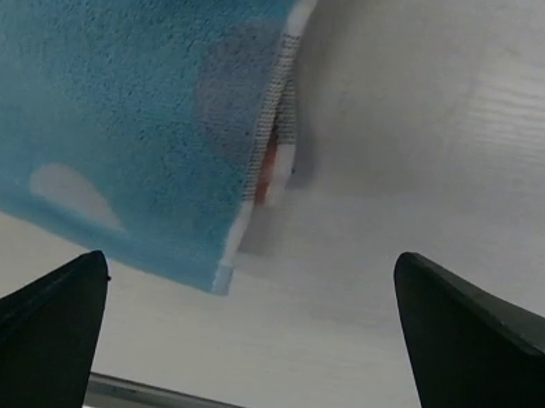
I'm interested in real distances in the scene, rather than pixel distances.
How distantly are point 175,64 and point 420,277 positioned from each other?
0.300 feet

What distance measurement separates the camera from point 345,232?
21.1 cm

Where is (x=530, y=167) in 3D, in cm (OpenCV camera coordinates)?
(8.7, -1.2, 18.6)

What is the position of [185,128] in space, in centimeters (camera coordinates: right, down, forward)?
(-2.8, -2.4, 17.0)

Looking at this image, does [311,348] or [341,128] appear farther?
[311,348]

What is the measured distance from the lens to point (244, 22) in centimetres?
15.1

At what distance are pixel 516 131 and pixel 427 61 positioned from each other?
0.125 ft

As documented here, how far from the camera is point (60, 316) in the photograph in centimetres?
11.4

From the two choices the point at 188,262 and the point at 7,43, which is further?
the point at 188,262

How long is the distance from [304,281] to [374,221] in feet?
0.13

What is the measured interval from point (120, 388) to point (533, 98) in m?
0.23

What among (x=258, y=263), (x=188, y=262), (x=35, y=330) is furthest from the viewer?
(x=258, y=263)

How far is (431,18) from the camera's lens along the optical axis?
0.563ft

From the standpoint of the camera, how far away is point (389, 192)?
20.0 centimetres

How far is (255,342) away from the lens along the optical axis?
244 millimetres

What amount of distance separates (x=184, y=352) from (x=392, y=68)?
16.0cm

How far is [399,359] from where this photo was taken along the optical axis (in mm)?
232

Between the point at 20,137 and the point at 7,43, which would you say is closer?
the point at 7,43

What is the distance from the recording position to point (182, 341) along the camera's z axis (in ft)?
0.83

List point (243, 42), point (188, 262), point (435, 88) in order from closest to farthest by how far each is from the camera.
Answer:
1. point (243, 42)
2. point (435, 88)
3. point (188, 262)

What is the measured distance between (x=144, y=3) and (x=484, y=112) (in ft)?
0.37

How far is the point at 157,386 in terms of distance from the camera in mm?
270

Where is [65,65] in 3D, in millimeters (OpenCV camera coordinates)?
(-64, -43, 164)
